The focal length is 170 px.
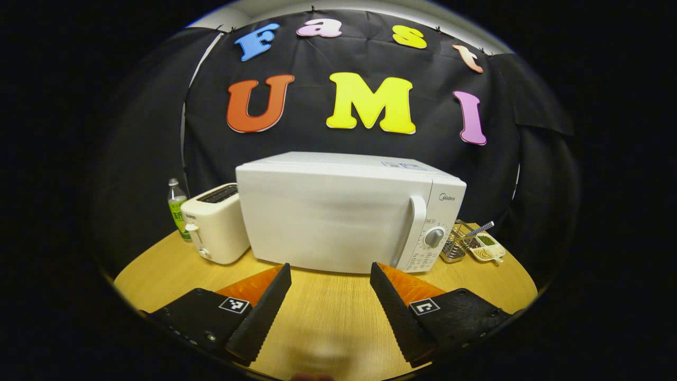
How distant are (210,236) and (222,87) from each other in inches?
29.80

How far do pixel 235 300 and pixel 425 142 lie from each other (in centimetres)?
71.3

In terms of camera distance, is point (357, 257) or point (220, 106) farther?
point (220, 106)

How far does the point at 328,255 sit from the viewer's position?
302 millimetres

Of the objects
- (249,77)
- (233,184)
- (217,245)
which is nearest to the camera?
(217,245)

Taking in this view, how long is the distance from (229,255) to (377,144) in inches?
23.87

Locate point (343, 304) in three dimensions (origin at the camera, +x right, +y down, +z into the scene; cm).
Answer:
(1.2, 23.0, 24.8)

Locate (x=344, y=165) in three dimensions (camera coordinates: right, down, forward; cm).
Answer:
(1.2, -5.2, 26.8)

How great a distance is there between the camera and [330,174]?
0.787 feet

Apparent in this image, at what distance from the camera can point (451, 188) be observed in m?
0.228

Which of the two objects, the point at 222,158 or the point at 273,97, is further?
the point at 222,158

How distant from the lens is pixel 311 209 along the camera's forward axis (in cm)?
26.4

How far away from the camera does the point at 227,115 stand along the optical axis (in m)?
0.543

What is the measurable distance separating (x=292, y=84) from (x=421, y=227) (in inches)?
27.42

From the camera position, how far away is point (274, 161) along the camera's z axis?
0.302 metres

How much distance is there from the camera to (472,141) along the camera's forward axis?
52.2 centimetres

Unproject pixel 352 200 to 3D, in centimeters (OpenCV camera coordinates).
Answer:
(2.3, 1.1, 25.2)

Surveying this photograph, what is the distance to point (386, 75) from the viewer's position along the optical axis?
508 mm

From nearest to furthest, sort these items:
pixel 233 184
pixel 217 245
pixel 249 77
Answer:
pixel 217 245
pixel 233 184
pixel 249 77

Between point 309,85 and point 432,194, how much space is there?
0.623 meters

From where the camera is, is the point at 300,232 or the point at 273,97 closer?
the point at 300,232

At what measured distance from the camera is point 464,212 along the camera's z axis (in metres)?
0.645

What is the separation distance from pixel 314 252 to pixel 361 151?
447 mm
